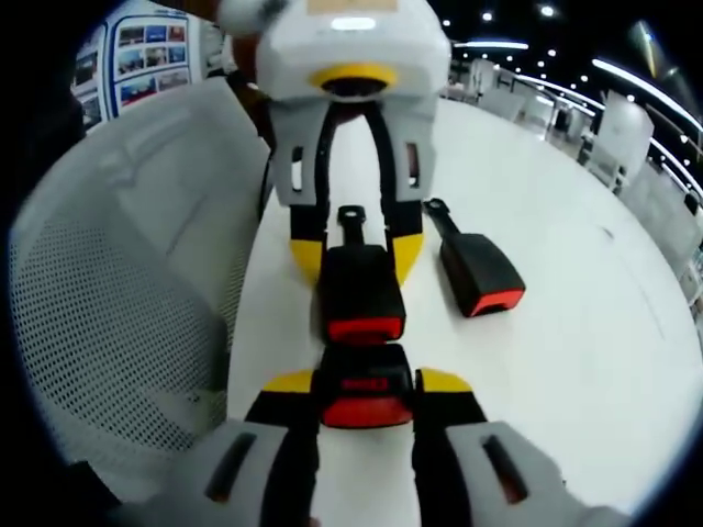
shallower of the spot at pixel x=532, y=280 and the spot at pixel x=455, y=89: the spot at pixel x=532, y=280
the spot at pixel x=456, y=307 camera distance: 16.5 cm
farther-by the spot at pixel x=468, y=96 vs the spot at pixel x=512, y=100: 231.6 cm
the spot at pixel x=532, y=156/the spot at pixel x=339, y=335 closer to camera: the spot at pixel x=339, y=335
